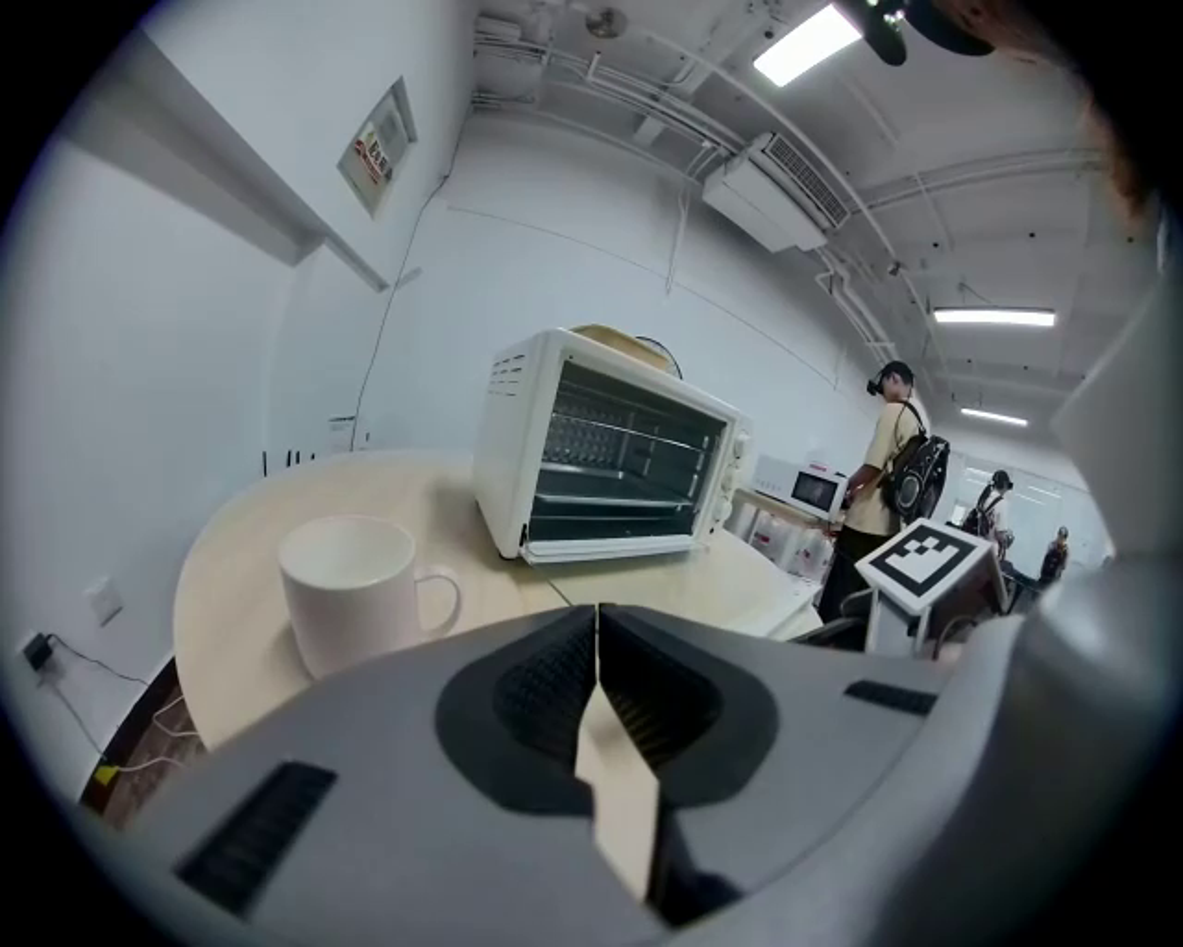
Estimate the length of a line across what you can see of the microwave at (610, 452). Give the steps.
True size ≈ 25.4 cm
Edge pixels: (592, 559), (628, 355)
Size in pixels = √((628 - 592)² + (559 - 355)²) = 207 px
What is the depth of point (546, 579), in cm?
30.2
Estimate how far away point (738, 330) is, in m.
2.02
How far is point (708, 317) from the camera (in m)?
1.91
